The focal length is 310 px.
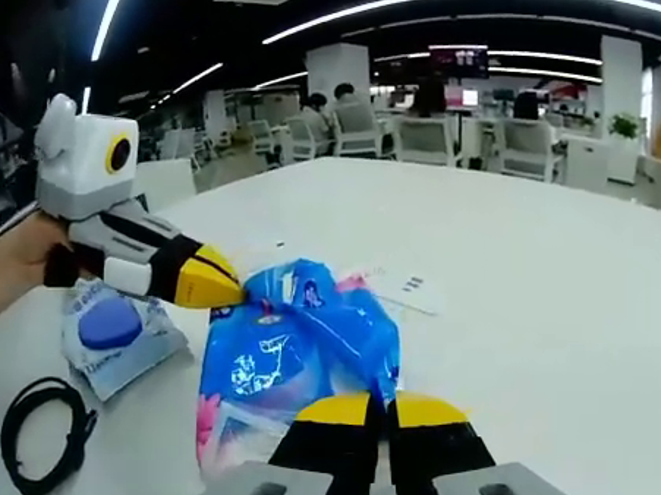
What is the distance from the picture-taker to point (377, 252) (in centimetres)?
39.2

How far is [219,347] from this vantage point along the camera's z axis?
159 mm

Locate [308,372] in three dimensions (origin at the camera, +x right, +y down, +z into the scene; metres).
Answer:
(-0.012, 0.059, 0.138)

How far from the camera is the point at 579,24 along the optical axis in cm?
276.4

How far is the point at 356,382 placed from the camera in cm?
12.6

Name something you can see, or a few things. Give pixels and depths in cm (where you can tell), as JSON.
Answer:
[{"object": "coiled black cable", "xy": [38, 432]}, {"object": "crinkled blue wrapper", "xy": [298, 352], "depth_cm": 14.7}]

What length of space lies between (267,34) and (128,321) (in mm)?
5583

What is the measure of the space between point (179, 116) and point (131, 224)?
6165 mm

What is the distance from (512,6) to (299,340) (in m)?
5.252

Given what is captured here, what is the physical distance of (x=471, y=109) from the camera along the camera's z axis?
2971 mm

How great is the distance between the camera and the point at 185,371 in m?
0.234

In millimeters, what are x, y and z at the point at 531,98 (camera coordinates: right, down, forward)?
(1758, -1388, 2143)

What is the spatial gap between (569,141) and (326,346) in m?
3.238

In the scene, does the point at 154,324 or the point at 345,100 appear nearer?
the point at 154,324

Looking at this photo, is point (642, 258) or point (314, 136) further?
point (314, 136)

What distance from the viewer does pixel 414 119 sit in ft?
7.465

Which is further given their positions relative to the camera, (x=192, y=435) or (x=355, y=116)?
(x=355, y=116)

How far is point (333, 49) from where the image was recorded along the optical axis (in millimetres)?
4679
